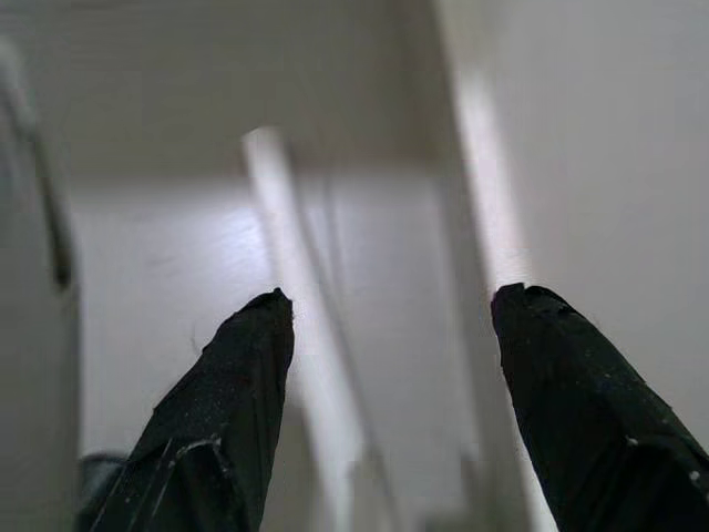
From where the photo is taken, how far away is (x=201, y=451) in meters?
0.059

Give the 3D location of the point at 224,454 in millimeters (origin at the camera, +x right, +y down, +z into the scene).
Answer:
(-18, 26, 61)

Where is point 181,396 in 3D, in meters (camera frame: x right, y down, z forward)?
(-0.026, 0.020, 0.068)

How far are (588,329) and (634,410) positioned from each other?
0.059ft

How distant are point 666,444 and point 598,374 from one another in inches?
0.49

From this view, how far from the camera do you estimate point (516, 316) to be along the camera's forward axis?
89 millimetres

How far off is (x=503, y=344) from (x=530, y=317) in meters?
0.014

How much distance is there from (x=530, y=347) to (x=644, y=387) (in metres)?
0.021

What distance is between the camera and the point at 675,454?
0.057 metres

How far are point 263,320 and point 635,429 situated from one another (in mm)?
62

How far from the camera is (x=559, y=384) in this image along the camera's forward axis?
7.4 cm

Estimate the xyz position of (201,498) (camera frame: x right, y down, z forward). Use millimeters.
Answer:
(-21, 31, 61)

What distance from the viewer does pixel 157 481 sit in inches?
2.21

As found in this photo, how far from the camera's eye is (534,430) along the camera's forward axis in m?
0.083

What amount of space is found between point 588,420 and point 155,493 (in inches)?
2.35

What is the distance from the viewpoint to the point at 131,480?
57mm

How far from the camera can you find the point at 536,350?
8.2cm

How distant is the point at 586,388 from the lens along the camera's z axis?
0.219 feet
